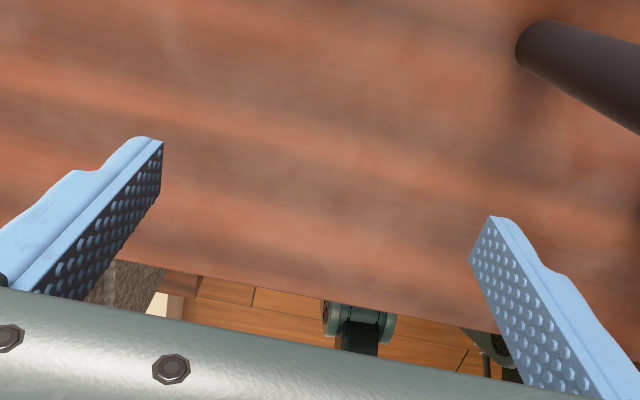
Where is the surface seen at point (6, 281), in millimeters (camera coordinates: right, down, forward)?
(-53, 14, 76)

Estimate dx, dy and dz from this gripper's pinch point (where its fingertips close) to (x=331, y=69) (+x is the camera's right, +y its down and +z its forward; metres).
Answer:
(0.003, -0.060, 0.048)

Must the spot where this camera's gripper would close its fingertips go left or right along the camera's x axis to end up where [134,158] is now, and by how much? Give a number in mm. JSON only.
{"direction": "left", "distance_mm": 55}

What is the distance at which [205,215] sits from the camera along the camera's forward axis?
23.9cm

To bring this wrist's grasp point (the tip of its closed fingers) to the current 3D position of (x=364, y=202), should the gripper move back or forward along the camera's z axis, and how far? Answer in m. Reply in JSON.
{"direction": "forward", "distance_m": 0.080}

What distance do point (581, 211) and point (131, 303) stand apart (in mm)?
527

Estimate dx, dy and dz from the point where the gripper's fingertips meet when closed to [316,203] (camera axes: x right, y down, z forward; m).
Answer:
(-0.004, 0.000, 0.081)

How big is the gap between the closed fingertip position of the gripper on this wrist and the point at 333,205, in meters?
0.08

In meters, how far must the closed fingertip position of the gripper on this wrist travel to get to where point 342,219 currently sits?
0.09

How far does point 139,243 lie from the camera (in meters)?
0.25

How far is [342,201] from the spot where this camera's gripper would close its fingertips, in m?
0.08

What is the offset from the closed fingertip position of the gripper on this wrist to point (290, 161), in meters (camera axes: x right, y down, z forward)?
(-0.017, -0.021, 0.070)

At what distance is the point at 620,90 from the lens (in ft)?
0.40

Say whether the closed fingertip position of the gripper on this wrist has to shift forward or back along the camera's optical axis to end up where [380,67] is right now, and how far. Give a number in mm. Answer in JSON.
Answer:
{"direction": "forward", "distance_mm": 47}

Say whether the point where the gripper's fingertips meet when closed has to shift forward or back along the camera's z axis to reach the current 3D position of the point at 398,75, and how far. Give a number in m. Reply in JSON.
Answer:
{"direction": "forward", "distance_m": 0.048}

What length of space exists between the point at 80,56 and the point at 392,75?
141mm

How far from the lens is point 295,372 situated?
6.1 centimetres

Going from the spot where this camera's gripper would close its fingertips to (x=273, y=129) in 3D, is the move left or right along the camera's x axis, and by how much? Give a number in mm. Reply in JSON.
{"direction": "left", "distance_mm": 24}

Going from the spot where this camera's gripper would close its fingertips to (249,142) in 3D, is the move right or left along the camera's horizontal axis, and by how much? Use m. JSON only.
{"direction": "left", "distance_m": 0.037}

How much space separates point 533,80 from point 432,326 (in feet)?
3.90
